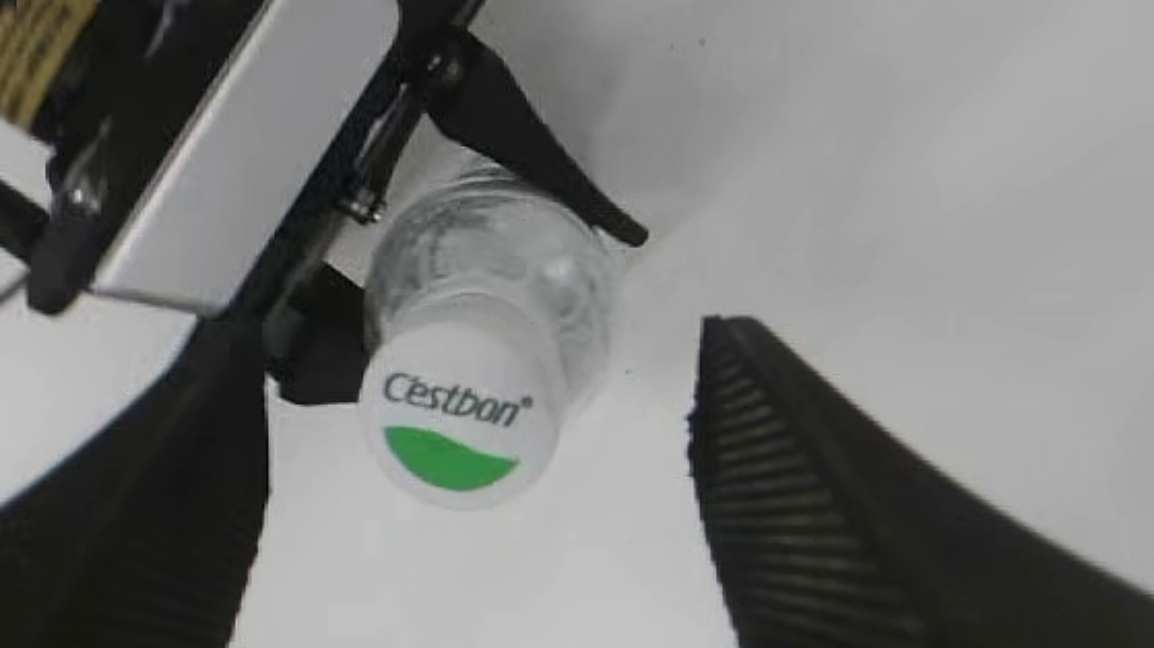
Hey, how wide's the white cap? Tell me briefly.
Roughly 3.2 centimeters.
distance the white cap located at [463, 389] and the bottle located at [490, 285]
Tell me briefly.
2.3 centimeters or so.
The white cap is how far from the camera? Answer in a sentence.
The white cap sits about 15.4 centimeters away.
